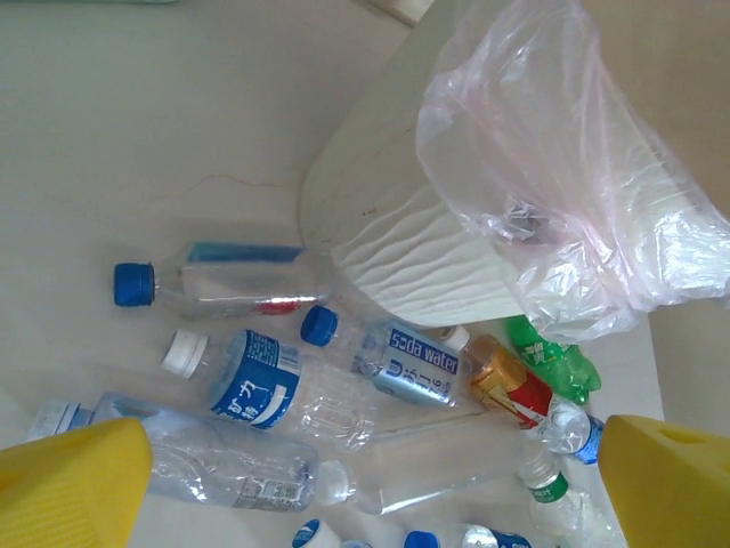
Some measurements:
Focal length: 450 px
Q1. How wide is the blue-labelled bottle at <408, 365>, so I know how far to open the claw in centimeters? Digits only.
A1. 5.5

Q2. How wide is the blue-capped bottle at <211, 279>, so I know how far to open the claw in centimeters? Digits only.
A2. 5.5

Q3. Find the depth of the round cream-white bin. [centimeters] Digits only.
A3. 31.6

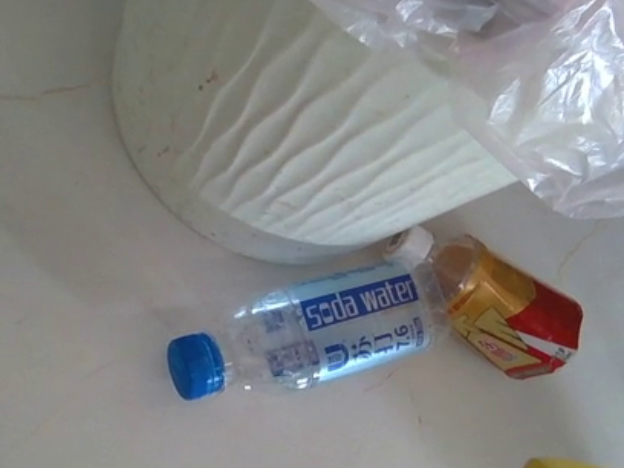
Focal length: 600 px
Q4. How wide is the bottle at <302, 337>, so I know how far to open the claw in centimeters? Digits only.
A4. 5.1

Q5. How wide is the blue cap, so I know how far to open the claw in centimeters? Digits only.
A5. 2.8

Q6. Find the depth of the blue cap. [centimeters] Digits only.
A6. 29.2

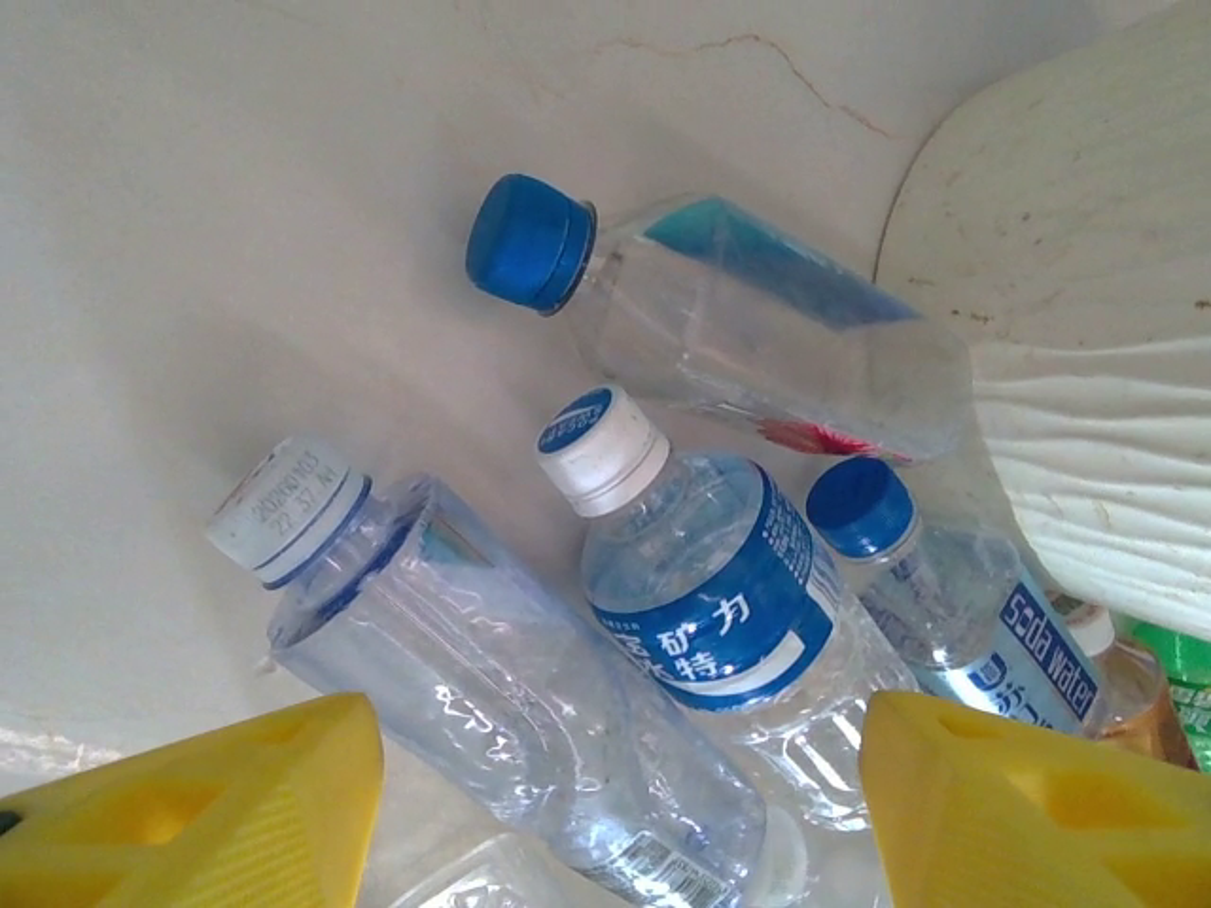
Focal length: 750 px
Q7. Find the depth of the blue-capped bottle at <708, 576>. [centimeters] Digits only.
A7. 18.6

